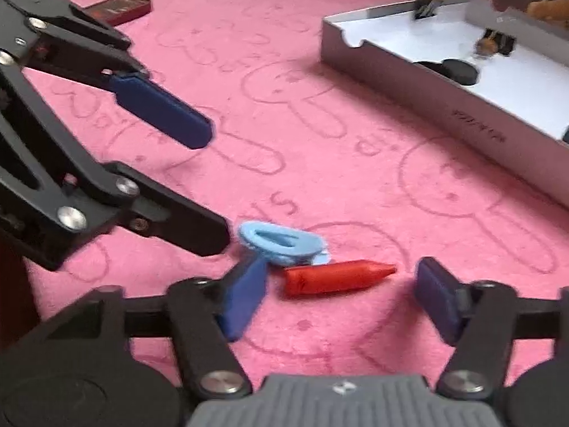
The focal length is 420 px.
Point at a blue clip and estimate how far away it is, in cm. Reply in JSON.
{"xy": [283, 245], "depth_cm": 17.2}
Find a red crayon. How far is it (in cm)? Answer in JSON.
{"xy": [357, 273], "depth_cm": 16.4}
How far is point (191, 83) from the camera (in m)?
0.293
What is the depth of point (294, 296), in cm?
16.4
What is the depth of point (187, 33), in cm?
37.2
